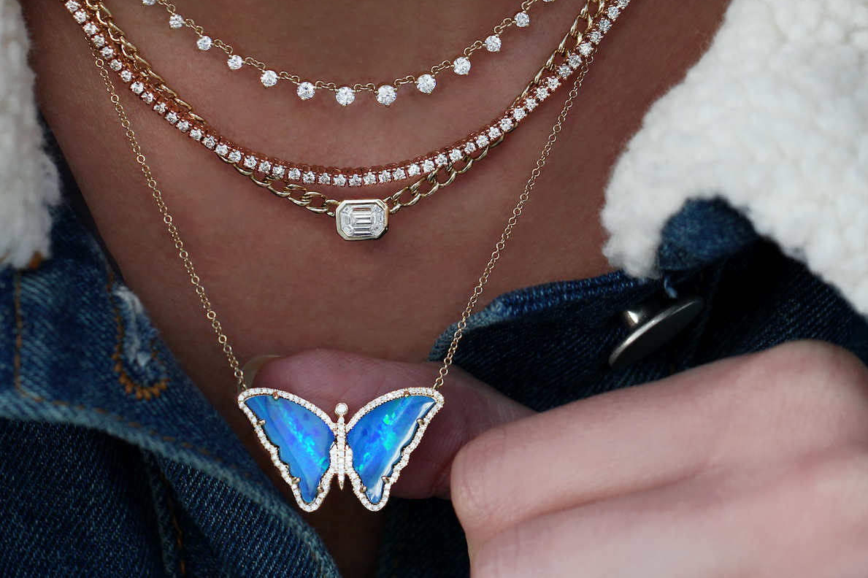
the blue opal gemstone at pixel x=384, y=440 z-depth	20 cm
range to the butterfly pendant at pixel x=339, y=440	20 cm
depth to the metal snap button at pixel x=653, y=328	21 cm
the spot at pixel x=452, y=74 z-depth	23 cm
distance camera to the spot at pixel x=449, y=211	23 cm
